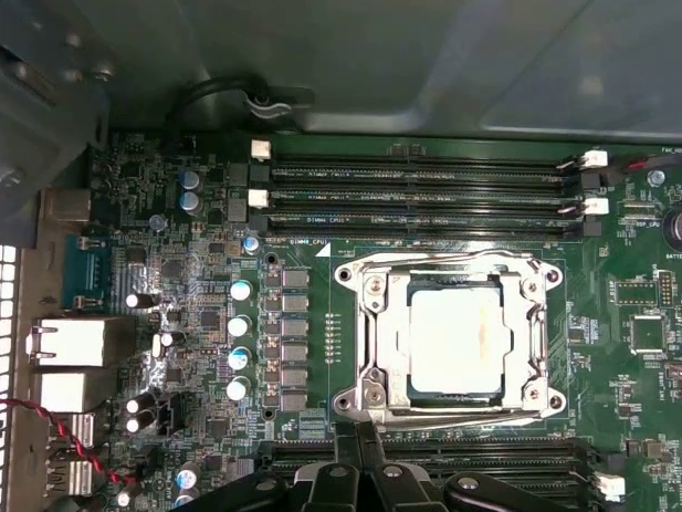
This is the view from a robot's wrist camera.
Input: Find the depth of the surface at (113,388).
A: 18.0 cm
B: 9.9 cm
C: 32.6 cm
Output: A
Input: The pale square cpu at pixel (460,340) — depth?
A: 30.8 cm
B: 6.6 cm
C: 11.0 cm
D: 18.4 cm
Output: D
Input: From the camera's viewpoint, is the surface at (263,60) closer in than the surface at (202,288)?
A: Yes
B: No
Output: A
